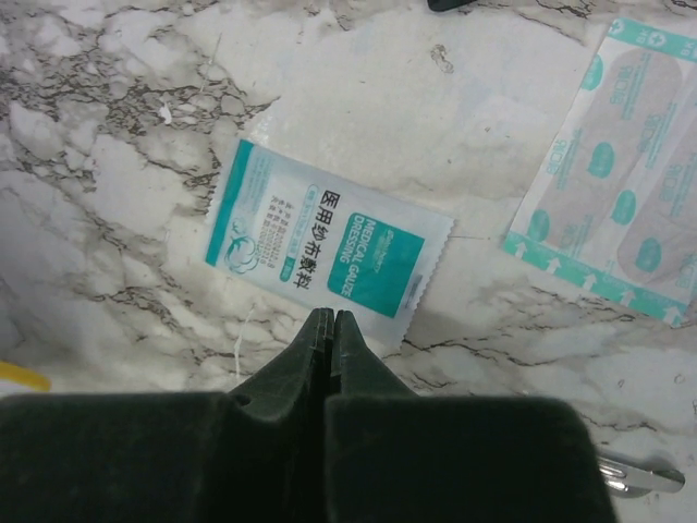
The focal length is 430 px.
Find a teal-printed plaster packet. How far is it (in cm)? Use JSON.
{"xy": [303, 233], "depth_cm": 18.7}
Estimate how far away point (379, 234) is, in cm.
17.7
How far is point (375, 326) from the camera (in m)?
0.18
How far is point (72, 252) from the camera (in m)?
0.23
